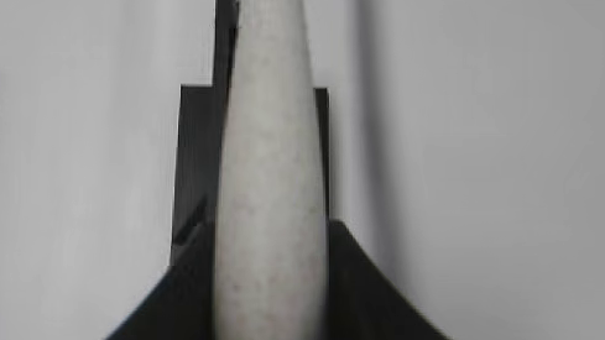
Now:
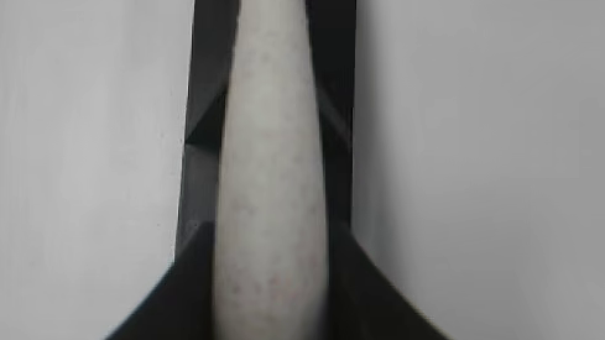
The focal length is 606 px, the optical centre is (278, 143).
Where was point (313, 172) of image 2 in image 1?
moved
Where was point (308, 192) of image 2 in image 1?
moved
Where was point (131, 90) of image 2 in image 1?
[122, 189]
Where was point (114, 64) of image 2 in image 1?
[106, 165]
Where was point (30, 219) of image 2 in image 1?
[26, 317]
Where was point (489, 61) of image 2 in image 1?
[451, 150]
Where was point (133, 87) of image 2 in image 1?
[123, 186]
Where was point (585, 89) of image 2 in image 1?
[541, 173]
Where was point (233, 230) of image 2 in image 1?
moved
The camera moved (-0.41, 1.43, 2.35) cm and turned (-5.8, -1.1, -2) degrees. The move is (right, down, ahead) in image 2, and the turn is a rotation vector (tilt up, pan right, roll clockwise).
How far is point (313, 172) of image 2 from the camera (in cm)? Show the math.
In image 1: it moved, so can't triangulate
Depth ~ 10.6 cm
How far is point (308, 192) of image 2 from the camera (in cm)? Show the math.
In image 1: it moved, so can't triangulate
Depth ~ 10.2 cm
